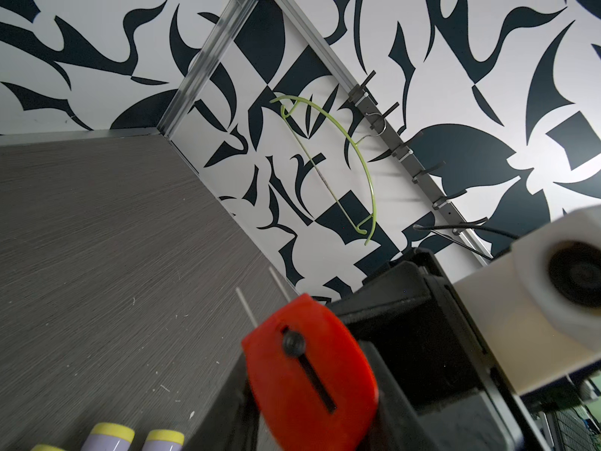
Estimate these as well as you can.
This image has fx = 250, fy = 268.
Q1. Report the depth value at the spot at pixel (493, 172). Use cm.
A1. 56.3 centimeters.

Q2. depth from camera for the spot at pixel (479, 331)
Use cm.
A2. Depth: 12.0 centimeters.

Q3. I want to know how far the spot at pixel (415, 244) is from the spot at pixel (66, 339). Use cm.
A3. 70.7 centimeters or so.

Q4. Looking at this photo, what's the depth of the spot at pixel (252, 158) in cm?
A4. Around 73.0 centimeters.

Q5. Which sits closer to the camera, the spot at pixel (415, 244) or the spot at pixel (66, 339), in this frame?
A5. It looks like the spot at pixel (66, 339) is nearer.

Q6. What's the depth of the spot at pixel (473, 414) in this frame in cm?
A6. 9.3 centimeters or so.

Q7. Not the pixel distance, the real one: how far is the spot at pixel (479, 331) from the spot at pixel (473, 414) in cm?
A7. Approximately 4.0 centimeters.

